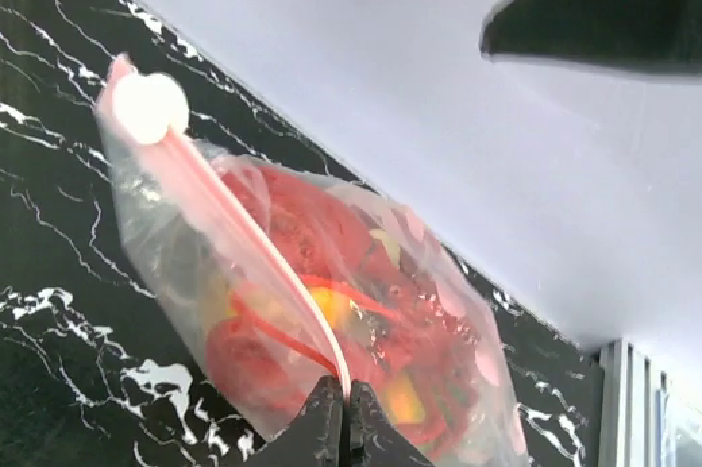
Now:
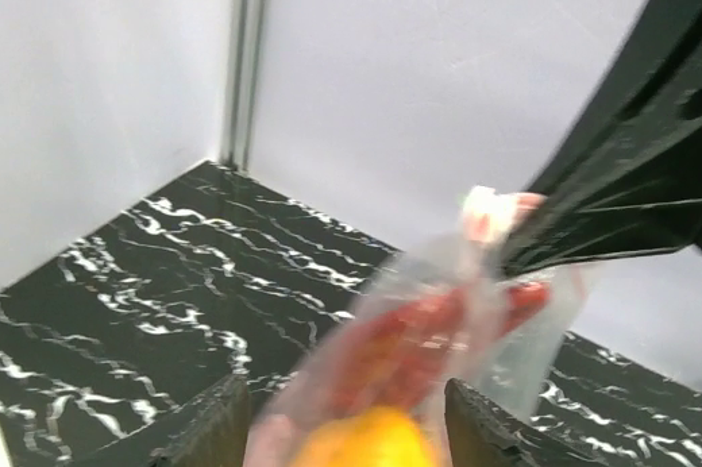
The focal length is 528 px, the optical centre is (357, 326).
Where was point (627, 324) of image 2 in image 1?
[529, 261]
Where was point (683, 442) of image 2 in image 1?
[559, 418]
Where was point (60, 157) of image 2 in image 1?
out of view
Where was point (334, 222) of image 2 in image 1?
[168, 34]
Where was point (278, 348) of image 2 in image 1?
[29, 243]
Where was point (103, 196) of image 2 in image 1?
out of view
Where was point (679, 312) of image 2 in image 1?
[591, 260]
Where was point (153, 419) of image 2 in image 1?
out of view
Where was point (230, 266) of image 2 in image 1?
out of view
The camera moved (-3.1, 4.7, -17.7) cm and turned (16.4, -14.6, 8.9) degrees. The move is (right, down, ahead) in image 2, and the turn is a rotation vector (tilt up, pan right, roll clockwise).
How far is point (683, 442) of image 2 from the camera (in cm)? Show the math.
Match in image 1: (559, 418)
Lens distortion: small
Without the rotation = (559, 418) rotated by (-16.4, 14.6, -8.9) degrees = (795, 562)
Disparity in y = 562 - 442 = 120 px
Pixels from centre = 562 - 326 = 236 px
Depth = (focal length * move down - pixels from centre * move ahead) / disparity = (528 * 4.7 - 236 * (-17.7)) / 120 = (2481.6 - (-4177.2)) / 120 = 6658.8 / 120 = 55.5 cm
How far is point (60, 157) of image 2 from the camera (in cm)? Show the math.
Match in image 1: out of view, so can't triangulate
Depth ≈ 47.8 cm
